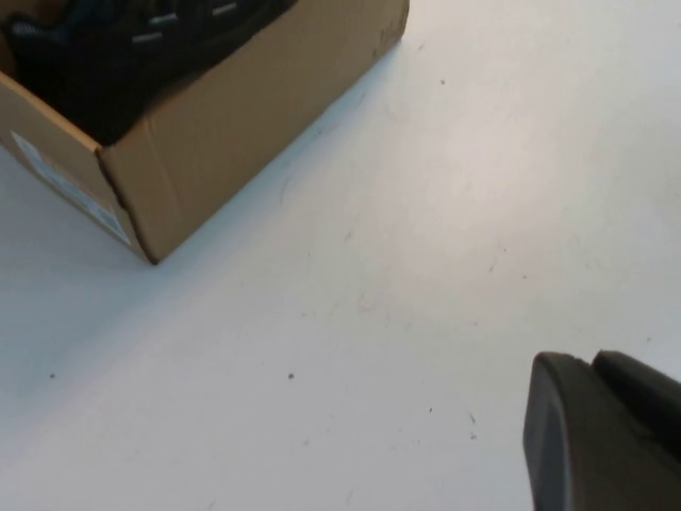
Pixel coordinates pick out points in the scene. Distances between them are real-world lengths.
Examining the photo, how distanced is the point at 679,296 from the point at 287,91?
1.046 ft

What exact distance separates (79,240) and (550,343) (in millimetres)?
357

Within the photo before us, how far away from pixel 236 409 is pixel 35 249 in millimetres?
206

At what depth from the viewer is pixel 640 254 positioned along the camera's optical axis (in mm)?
482

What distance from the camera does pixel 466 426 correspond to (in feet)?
1.383

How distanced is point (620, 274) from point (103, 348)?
0.374 meters

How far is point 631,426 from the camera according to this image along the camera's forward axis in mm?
84

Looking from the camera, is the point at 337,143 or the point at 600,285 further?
the point at 337,143

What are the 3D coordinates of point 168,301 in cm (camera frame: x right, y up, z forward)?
(-12.3, -2.3, 47.2)

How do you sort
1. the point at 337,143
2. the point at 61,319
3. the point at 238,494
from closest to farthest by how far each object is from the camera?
1. the point at 238,494
2. the point at 61,319
3. the point at 337,143

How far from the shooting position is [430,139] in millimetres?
542

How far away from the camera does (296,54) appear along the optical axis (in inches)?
18.05

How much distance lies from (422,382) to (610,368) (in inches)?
13.23

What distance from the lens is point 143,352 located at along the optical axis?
0.452 metres

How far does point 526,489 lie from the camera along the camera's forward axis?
0.401m

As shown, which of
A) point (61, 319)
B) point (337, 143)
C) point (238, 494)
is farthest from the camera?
point (337, 143)

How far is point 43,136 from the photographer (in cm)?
41.6

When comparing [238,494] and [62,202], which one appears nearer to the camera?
[238,494]

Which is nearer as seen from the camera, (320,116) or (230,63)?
(230,63)

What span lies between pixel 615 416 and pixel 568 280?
409 millimetres

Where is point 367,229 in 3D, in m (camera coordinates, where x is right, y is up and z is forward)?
(0.024, 0.031, 0.500)

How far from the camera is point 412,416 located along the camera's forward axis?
425 mm

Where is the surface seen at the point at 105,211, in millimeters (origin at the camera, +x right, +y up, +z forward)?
(-159, 40, 447)
